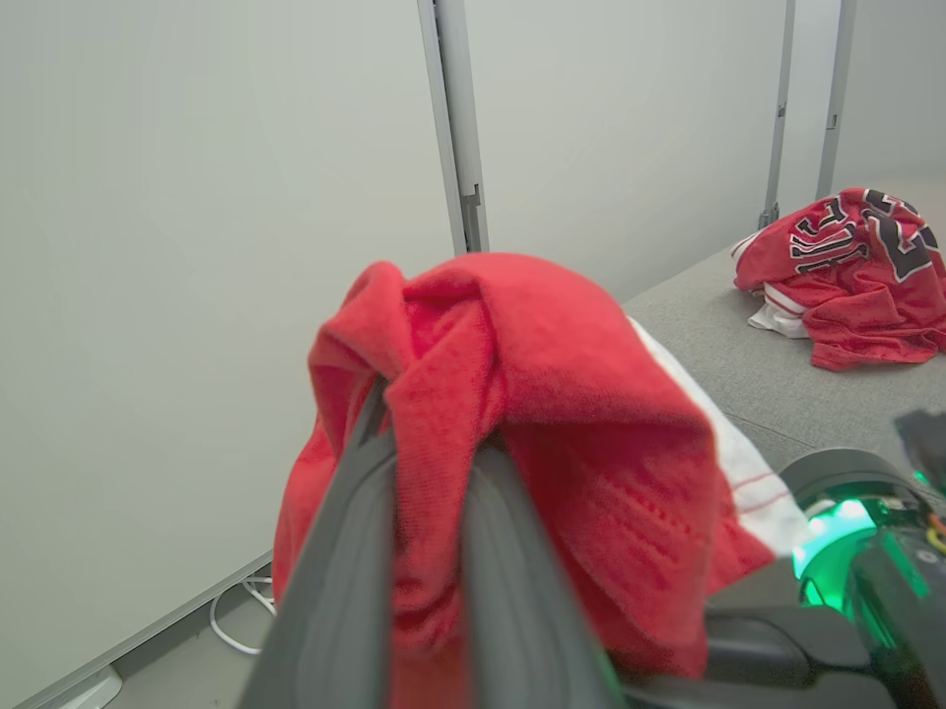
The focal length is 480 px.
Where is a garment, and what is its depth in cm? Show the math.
Pixel: (843, 264)
Edge pixels: (814, 203), (872, 362)
Span in pixels = sqrt((872 - 814)**2 + (362 - 203)**2) = 169 px
True span ~ 15.6 cm
Distance = focal length * true span / span in pixels = 480 * 15.6 / 169 = 44.3 cm
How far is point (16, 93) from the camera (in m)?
0.42
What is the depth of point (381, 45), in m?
0.61
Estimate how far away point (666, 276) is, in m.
1.16
